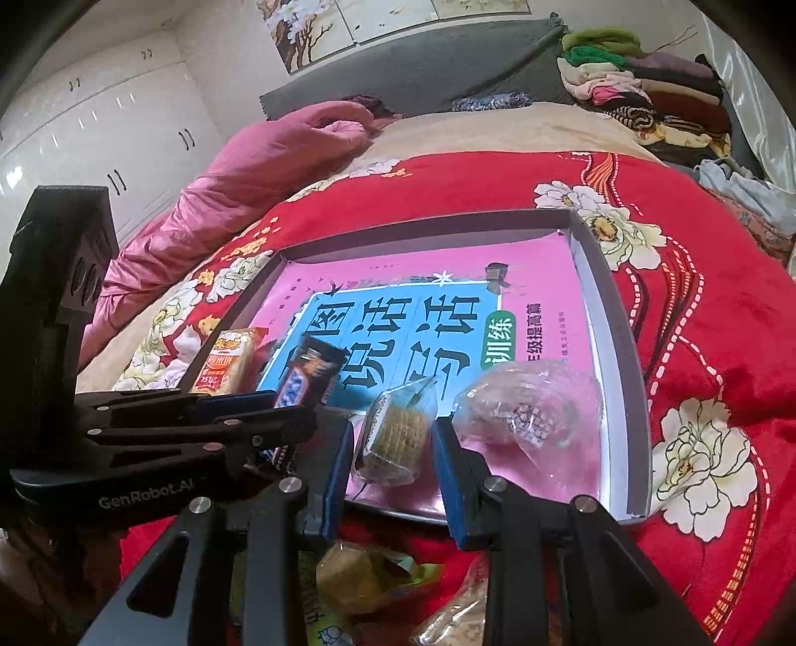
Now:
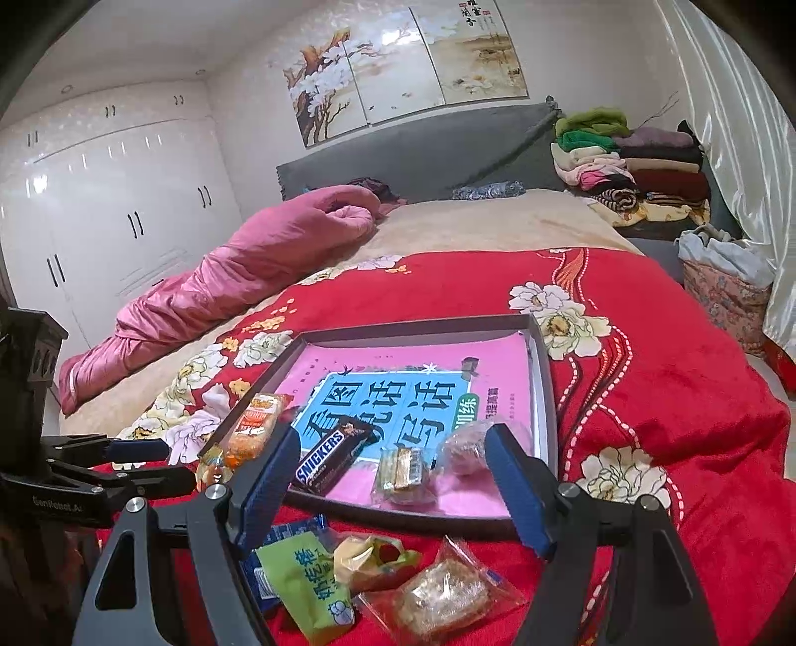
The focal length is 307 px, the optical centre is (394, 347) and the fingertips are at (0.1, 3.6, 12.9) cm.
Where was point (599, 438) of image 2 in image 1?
[682, 384]
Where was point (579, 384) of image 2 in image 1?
[647, 305]
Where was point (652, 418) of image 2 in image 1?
[741, 362]
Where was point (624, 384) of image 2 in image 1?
[704, 311]
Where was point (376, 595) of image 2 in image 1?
[381, 629]
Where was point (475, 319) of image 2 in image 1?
[499, 214]
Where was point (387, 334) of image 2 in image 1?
[385, 238]
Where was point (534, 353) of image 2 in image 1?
[581, 258]
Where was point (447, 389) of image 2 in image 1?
[470, 306]
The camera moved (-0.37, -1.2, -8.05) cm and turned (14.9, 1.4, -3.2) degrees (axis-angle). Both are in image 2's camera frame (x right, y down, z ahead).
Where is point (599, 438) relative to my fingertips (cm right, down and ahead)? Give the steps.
Same point in image 1: (682, 384)
Lens distortion: too large to triangulate
Depth by eye ≈ 17.8 cm
Right of the camera ≈ 14.8 cm
Down from the camera ≈ 6.5 cm
From the fingertips = (right, down, depth) − fingertips = (14.8, 6.5, 17.8) − (0.1, 3.6, 12.9) = (14.7, 2.9, 4.9) cm
Between the fingers? no
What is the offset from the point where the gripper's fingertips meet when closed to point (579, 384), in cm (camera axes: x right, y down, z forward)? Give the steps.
Same point in image 1: (647, 305)
Lens distortion: too large to triangulate
Depth by eye ≈ 22.4 cm
Right of the camera ≈ 15.7 cm
Down from the camera ≈ 3.1 cm
From the fingertips = (right, down, depth) − fingertips = (15.7, 3.1, 22.4) − (0.1, 3.6, 12.9) = (15.6, -0.5, 9.5) cm
Between the fingers? no
